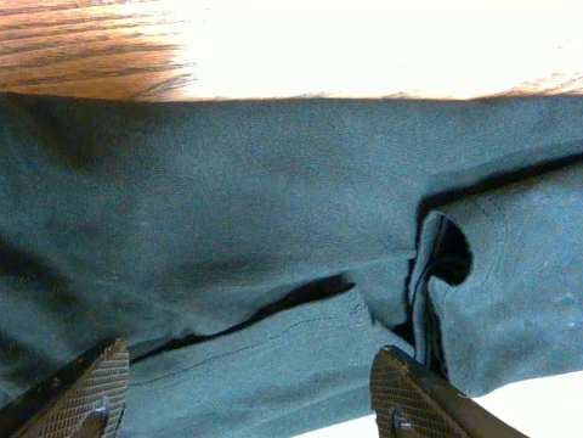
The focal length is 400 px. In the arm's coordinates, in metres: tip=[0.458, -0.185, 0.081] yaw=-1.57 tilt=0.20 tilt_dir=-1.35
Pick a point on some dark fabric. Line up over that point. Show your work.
Dark fabric: pixel (196, 229)
Where the gripper would land: (213, 218)
Offset right in the picture ≈ -0.008 m
Offset up in the picture ≈ -0.005 m
Picture right, in the arm's axes = (cos(yaw), sin(yaw)) = (cos(-1.57), sin(-1.57)) = (0.001, -1.000)
Picture up, in the arm's axes = (-sin(yaw), cos(yaw)) = (1.000, 0.001)
Move = offset right · picture right + offset up · picture up = -0.008 · (0.001, -1.000) + (-0.005) · (1.000, 0.001) = (-0.005, 0.008) m
Target = tip + move = (0.458, -0.185) + (-0.005, 0.008) = (0.453, -0.177) m
Length of the move = √((-0.005)² + 0.008²) = 0.009 m
Lined up already (within 0.02 m)? 0.009 < 0.02, so yes
